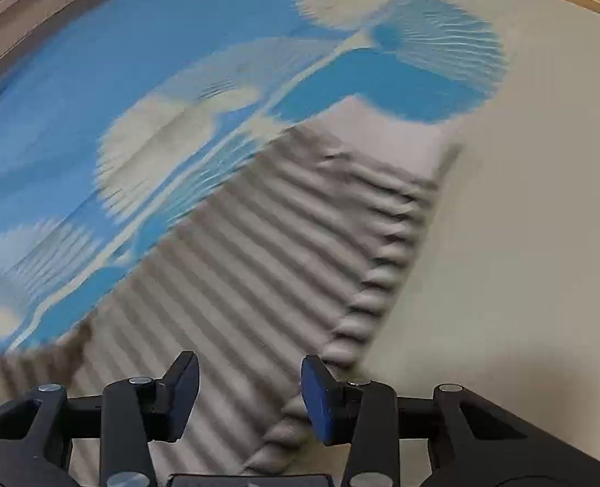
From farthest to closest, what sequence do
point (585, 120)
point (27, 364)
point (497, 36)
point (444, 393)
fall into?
point (497, 36) → point (585, 120) → point (27, 364) → point (444, 393)

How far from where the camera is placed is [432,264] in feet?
0.756

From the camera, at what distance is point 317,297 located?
22.5cm

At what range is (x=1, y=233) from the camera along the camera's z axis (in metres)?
0.348

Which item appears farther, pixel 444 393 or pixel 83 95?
pixel 83 95

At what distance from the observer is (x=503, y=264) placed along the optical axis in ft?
0.717

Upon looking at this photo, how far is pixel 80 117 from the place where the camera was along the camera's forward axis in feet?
1.420

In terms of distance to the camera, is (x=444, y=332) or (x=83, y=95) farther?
(x=83, y=95)

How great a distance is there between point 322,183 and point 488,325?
0.449 ft

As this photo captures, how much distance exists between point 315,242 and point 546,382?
0.510 feet

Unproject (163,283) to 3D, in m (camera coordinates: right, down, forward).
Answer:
(-0.087, 0.025, 0.251)

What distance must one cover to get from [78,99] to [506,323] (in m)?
0.536

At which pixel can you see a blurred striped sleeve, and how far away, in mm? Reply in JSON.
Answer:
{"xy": [254, 271], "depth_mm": 242}

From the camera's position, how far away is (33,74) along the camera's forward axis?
0.587 m

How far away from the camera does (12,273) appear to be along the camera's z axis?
0.310 m

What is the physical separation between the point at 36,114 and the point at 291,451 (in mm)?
563

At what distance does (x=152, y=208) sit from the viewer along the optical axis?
309 millimetres

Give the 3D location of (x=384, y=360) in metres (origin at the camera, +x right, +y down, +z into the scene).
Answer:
(0.045, 0.060, 0.206)
